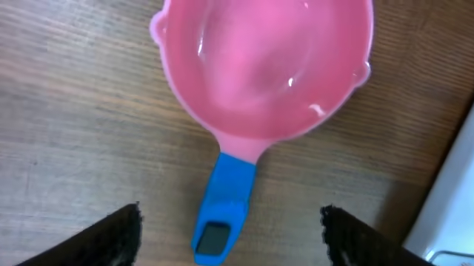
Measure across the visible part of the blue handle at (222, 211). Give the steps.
Actual size ≈ 2.4 cm
Edge pixels: (201, 205), (245, 219)
Size in the image = √((245 − 201)² + (219 − 205)²) = 46 px
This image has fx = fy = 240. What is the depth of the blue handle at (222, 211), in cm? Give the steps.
Depth = focal length × actual size / size in the image = 240 × 2.4 / 46 = 12.5 cm
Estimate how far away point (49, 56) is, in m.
0.113
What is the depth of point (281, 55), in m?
0.112
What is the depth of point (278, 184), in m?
0.143
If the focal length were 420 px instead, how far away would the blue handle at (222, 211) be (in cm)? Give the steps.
Depth = focal length × actual size / size in the image = 420 × 2.4 / 46 = 21.9 cm
